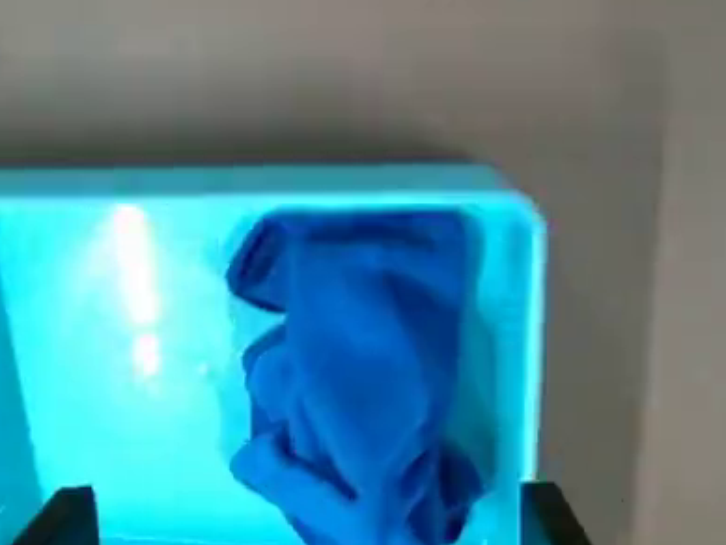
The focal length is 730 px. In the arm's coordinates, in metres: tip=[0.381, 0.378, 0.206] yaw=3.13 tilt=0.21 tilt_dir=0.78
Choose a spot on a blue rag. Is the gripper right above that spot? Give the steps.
Blue rag: at (349, 383)
Spot straight below the gripper: (392, 267)
Offset right in the picture ~ -0.016 m
Offset up in the picture ~ -0.046 m
Picture right, in the arm's axes = (cos(yaw), sin(yaw)) = (cos(3.13), sin(3.13)) = (-1.000, 0.012)
Picture up, in the arm's axes = (-sin(yaw), cos(yaw)) = (-0.012, -1.000)
Move = offset right * picture right + offset up * picture up = -0.016 * (-1.000, 0.012) + (-0.046) * (-0.012, -1.000) = (0.017, 0.046) m
Target = tip + move = (0.381, 0.378) + (0.017, 0.046) = (0.398, 0.424) m
Distance to move = sqrt(0.017**2 + 0.046**2) = 0.049 m
Lined up (within 0.02 m)? 0.049 >= 0.02, so no
